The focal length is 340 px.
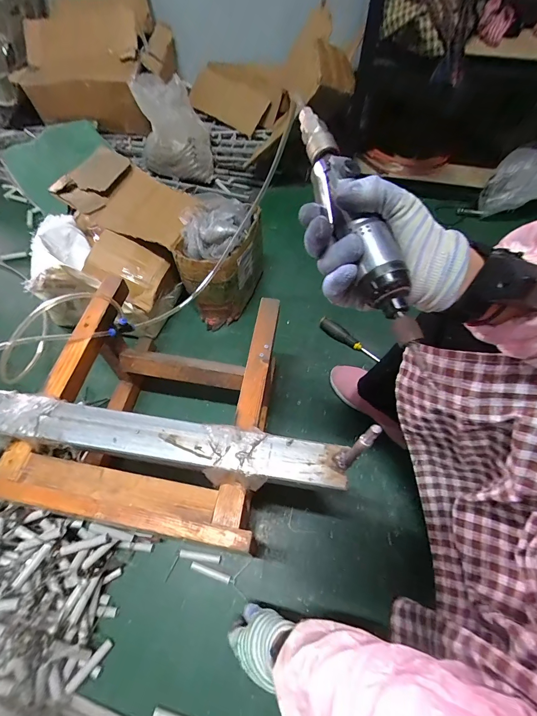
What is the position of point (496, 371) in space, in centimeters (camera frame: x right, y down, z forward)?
(25.1, 1.5, 37.1)

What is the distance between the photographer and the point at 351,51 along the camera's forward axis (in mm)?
882

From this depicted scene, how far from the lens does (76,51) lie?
3.715 feet

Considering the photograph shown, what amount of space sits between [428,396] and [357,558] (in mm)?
386

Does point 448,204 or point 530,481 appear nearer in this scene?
point 530,481

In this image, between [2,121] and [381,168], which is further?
[2,121]

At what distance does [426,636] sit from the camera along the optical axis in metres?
0.43

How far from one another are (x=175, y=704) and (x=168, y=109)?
1.49m

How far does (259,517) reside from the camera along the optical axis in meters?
0.69

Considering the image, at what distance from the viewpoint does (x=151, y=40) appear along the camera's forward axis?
3.806 feet

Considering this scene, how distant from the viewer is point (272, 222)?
3.274 feet

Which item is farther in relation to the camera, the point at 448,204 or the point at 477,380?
the point at 448,204

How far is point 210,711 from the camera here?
1.779 feet

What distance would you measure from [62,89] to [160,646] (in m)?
1.59

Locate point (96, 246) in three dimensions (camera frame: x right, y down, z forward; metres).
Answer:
(-0.398, -0.258, 0.781)

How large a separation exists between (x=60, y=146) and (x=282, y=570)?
141.3 centimetres

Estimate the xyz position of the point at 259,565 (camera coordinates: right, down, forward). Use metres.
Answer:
(-0.017, 0.392, 0.637)

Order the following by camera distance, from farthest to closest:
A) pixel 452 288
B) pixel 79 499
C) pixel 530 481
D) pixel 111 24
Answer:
1. pixel 111 24
2. pixel 79 499
3. pixel 530 481
4. pixel 452 288

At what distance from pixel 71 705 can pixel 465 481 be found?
0.72 m

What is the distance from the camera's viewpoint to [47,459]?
0.48 m

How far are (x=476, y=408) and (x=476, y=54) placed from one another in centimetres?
97.5

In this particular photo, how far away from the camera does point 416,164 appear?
1075mm

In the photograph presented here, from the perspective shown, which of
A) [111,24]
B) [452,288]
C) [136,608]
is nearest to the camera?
[452,288]
